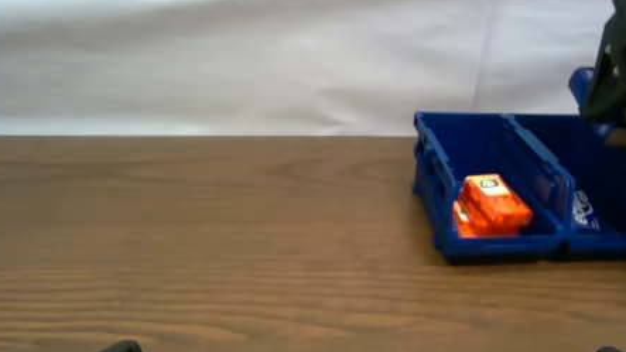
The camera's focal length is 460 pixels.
**Question:** Estimate depth: the bright white backdrop near (198,34).
**Answer:** 0.559 meters.

**Question:** Which is the more distant of point (472,140) and point (574,287)?
**Answer:** Point (472,140).

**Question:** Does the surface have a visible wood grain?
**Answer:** Yes, it does.

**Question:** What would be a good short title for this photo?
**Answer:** Blue Bins on a Wooden Table

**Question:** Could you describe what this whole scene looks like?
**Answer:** A wood-grain tabletop stretches across the view in front of a plain white backdrop. On the right sit two joined blue plastic bins, one holding a bright orange packaged item and the other a blue and white one. A dark object, perhaps part of a gripper, reaches in at the upper right edge.

